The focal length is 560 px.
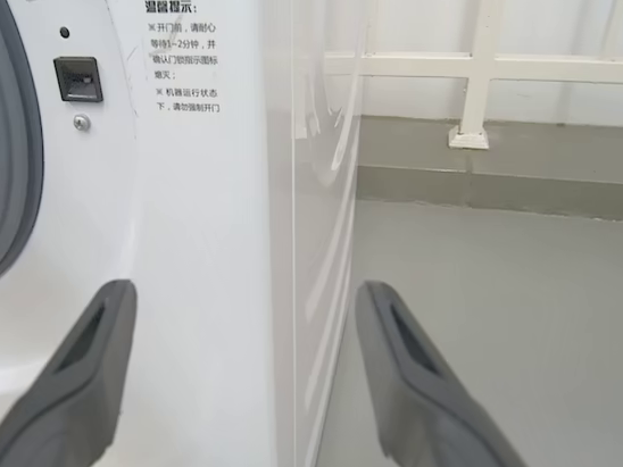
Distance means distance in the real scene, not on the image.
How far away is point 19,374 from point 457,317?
0.585 m

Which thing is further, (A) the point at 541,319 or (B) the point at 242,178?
(A) the point at 541,319

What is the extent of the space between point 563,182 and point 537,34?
0.279 metres

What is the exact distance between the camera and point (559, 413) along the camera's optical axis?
673 millimetres

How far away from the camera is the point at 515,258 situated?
906 mm

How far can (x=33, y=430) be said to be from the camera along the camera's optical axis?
0.222 ft

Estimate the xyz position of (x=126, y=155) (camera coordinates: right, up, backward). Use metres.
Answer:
(-0.095, 0.040, -0.275)

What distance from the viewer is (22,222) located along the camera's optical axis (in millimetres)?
317

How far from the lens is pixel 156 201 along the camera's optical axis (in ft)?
0.875

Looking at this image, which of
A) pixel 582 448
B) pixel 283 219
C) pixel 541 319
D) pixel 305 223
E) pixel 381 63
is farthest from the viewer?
pixel 381 63

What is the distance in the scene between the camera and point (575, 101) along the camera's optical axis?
3.693ft

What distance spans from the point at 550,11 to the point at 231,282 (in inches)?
37.76

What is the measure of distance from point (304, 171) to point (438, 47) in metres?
0.820

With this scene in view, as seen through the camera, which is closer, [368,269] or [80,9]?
[80,9]

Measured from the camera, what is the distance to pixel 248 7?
0.210 metres

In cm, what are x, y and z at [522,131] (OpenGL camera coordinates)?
(40.0, 19.8, -112.9)

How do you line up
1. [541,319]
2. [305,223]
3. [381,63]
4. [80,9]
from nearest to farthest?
[80,9], [305,223], [541,319], [381,63]

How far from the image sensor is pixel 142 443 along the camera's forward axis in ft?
1.246

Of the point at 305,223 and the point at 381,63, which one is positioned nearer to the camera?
the point at 305,223

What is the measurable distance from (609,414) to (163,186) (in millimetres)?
613

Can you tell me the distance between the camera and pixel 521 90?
3.686 feet

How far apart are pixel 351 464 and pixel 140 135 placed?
1.549 ft

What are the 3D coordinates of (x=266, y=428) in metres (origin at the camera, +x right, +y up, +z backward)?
(-0.028, -0.119, -0.345)
